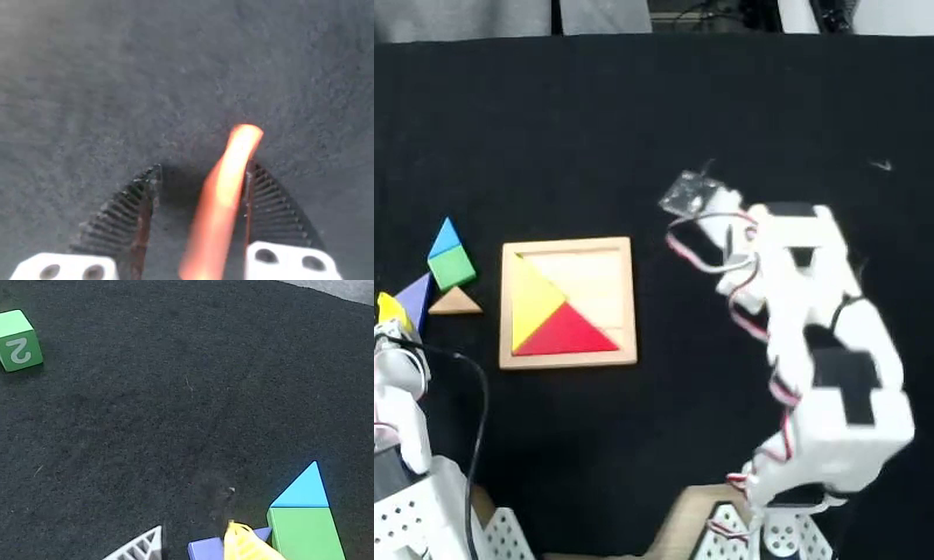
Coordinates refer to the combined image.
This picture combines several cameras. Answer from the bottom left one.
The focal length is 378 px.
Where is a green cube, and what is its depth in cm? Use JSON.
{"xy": [14, 350], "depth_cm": 26.2}
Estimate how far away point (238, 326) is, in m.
0.322
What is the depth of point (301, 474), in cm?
23.2
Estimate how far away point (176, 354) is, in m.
0.294
